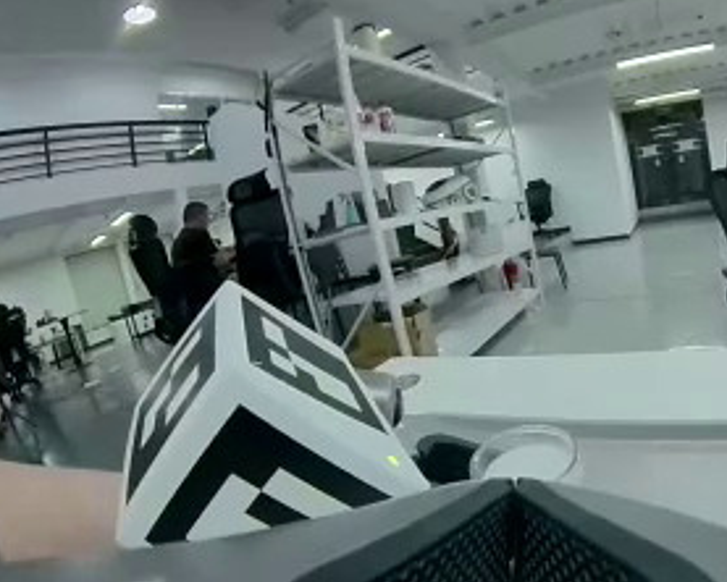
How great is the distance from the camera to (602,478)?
0.649 feet

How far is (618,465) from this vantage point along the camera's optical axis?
0.202m

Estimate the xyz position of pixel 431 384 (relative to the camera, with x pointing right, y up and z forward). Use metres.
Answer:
(0.078, -0.112, 0.470)

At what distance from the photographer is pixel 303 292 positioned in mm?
2107

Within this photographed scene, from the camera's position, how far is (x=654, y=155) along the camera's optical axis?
3.977m

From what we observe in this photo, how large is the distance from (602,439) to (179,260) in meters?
2.647

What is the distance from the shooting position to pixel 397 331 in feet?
5.424

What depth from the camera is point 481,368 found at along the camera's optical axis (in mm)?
466

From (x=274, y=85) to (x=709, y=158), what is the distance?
4.934 metres

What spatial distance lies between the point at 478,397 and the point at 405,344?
127.3 centimetres

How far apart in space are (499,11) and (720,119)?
319.3cm

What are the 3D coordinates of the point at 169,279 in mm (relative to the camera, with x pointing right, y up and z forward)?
(-1153, 71, 2450)

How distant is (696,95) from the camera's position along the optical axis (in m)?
3.476

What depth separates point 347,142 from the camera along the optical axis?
1.689 m

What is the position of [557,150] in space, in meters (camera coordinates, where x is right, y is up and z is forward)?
(2.311, 1.822, 4.402)

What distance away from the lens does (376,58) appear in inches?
66.57
